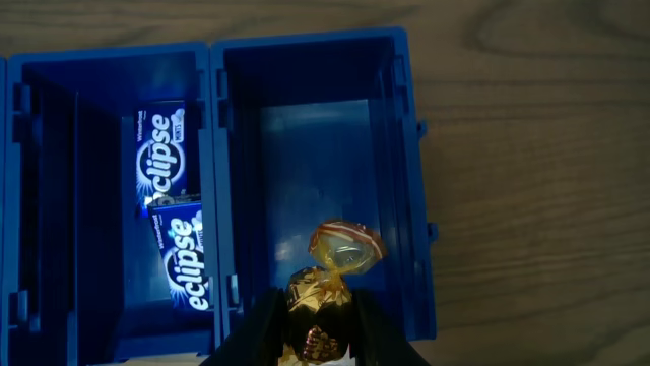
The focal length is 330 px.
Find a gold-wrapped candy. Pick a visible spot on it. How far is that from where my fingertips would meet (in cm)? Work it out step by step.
Where the fingertips would meet: at (324, 288), depth ~ 9.9 cm
Gold-wrapped candy: at (343, 249), depth ~ 8.5 cm
Forward = object depth - fingertip depth = 8.5 - 9.9 = -1.4 cm
Right of the fingertips ~ 0.5 cm
Down from the fingertips ~ -1.4 cm
Distance = sqrt(forward**2 + right**2 + down**2) = sqrt((-1.4)**2 + 0.5**2 + (-1.4)**2) = 2.0 cm
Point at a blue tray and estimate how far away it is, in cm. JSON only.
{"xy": [216, 153], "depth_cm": 16.0}
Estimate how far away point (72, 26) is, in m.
0.250
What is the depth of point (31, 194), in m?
0.163
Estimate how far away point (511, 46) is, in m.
0.256
